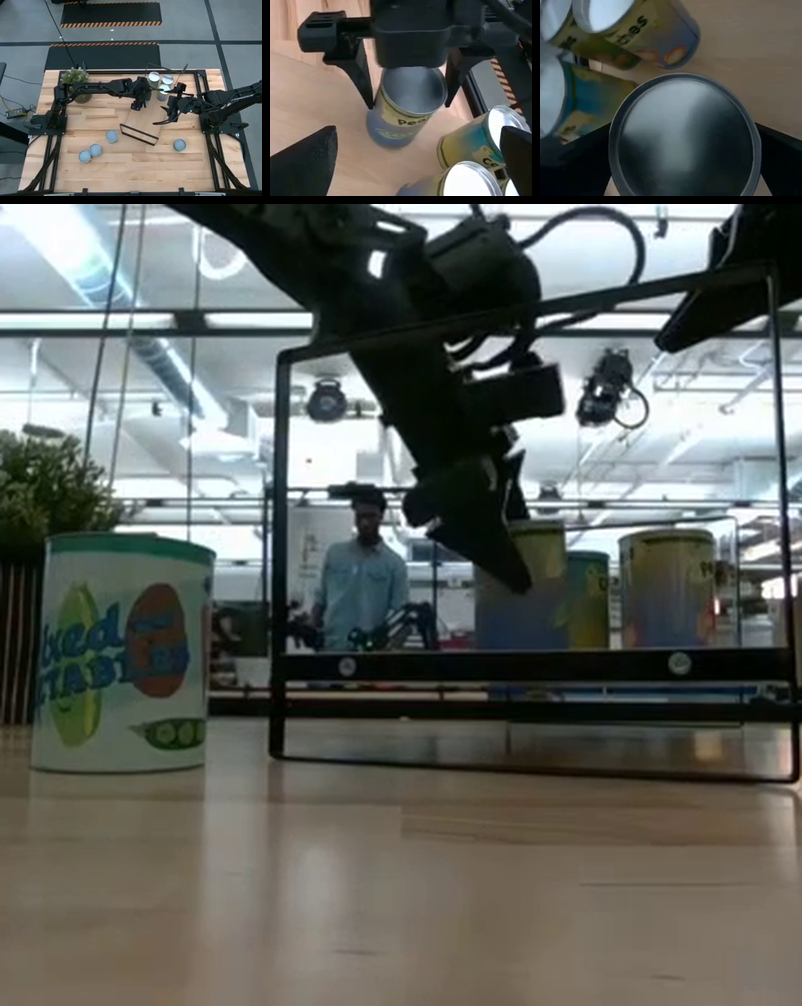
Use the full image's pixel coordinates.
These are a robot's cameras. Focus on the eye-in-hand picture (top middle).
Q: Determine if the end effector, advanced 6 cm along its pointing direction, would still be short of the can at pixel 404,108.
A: Yes.
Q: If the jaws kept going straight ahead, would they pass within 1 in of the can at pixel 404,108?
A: No.
